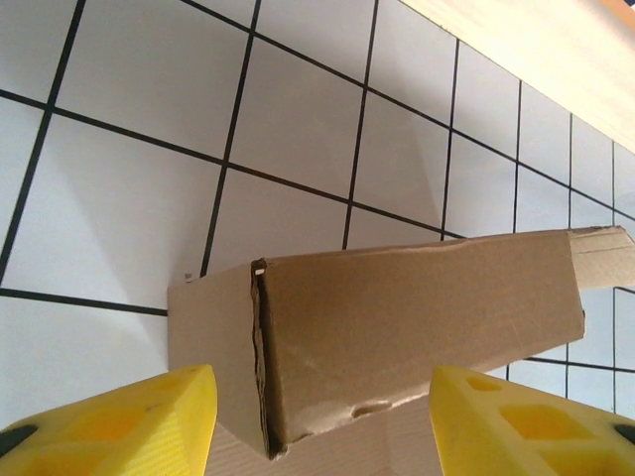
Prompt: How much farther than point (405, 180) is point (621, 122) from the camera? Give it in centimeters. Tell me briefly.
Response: About 14.9 centimetres further away.

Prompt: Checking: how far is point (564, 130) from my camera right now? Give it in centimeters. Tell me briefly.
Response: Somewhere near 46.4 centimetres.

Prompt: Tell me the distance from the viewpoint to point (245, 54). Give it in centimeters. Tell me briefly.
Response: Roughly 27.3 centimetres from the viewpoint.

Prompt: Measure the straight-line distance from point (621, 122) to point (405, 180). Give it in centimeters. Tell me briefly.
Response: Looks like 35.2 centimetres.

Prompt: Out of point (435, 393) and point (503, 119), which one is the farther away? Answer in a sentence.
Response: I'd go with point (503, 119).

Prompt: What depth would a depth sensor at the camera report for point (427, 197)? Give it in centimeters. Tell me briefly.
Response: About 34.3 centimetres.

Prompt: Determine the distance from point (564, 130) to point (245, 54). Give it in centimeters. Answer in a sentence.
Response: The distance is about 39.5 centimetres.

